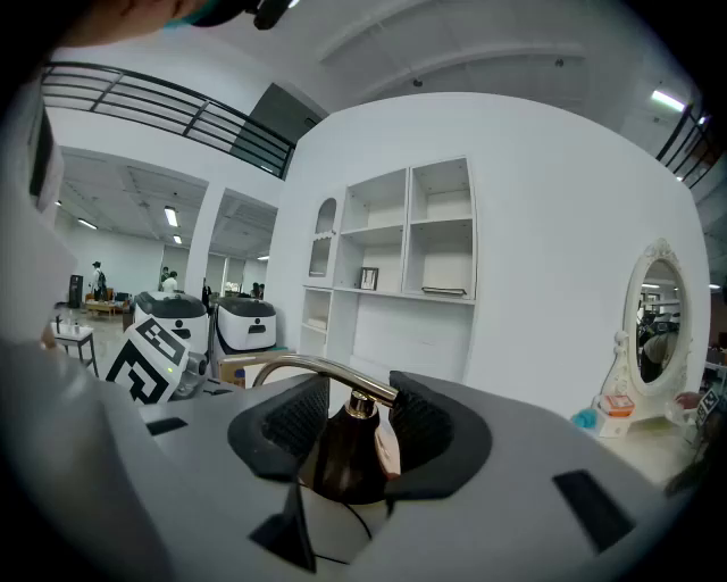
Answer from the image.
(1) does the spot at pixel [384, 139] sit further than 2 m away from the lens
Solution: no
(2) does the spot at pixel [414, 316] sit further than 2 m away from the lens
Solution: no
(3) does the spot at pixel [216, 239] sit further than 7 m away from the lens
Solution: no
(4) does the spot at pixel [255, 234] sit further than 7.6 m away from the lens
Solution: no
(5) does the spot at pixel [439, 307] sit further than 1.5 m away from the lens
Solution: no
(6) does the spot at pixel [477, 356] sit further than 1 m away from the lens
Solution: no
